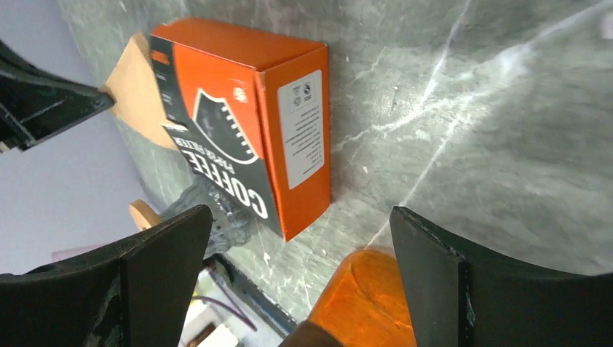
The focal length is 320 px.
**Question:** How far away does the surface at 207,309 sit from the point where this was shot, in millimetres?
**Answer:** ~1030 millimetres

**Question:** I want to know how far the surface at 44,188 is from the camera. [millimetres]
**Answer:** ~678 millimetres

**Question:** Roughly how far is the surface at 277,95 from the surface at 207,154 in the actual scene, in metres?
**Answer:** ~0.111 metres

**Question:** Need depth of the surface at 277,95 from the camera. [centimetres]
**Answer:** ~17.2 centimetres

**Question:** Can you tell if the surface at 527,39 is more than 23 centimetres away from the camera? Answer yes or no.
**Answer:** no

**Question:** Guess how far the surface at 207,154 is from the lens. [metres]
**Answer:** ~0.259 metres

